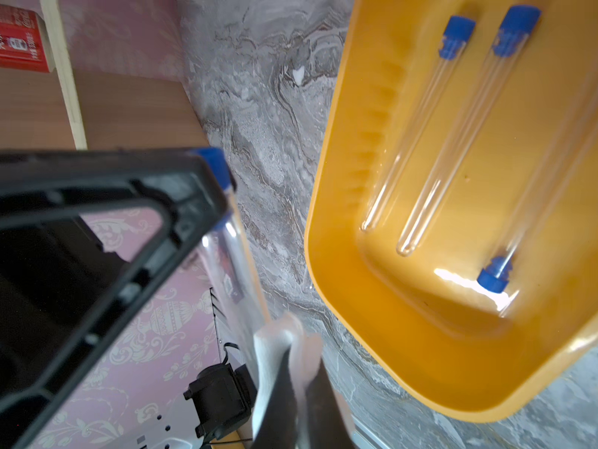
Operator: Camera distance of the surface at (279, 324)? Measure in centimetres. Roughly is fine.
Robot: The surface at (279, 324) sits about 10 cm away.
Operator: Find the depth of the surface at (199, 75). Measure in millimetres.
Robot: Maybe 500 mm.
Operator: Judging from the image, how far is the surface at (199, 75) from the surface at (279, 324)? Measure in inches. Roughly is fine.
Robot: About 22 in, straight-line.
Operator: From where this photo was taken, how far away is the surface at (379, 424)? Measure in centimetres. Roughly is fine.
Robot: Roughly 29 cm from the viewpoint.
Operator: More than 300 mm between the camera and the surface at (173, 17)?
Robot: Yes
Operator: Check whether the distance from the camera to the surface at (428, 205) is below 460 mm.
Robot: Yes
